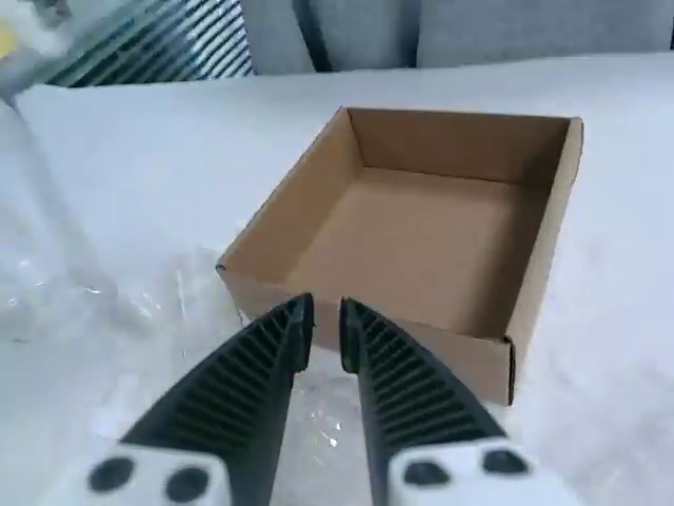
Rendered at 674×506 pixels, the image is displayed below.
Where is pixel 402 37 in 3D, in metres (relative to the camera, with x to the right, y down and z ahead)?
(0.052, -0.201, 0.443)

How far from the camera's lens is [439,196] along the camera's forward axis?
0.355 meters

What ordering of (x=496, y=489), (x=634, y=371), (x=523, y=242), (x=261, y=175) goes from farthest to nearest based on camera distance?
(x=261, y=175), (x=523, y=242), (x=634, y=371), (x=496, y=489)

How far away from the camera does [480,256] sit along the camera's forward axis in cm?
30.8

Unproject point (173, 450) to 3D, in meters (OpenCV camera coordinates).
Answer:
(-0.029, 0.033, 0.080)

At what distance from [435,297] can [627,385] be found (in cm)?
10.9

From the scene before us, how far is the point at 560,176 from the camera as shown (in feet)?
0.877

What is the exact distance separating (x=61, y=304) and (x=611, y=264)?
1.285 ft

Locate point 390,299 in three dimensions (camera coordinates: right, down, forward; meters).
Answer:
(0.027, 0.029, 0.299)

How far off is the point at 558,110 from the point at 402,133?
16.7cm

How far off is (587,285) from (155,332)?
27.7cm

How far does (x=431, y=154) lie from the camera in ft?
1.149

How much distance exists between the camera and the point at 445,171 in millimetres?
357

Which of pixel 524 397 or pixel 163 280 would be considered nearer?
pixel 524 397

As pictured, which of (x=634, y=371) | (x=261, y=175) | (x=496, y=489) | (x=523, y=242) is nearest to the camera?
(x=496, y=489)

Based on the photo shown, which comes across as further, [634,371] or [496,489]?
[634,371]

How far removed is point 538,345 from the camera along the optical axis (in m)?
0.258

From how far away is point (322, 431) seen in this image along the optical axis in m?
0.245

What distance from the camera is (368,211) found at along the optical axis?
0.363m

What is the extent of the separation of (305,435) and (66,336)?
20.7 cm

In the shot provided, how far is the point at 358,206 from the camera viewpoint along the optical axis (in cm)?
36.8

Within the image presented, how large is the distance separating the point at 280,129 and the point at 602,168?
0.315m

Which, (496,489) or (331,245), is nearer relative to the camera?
(496,489)
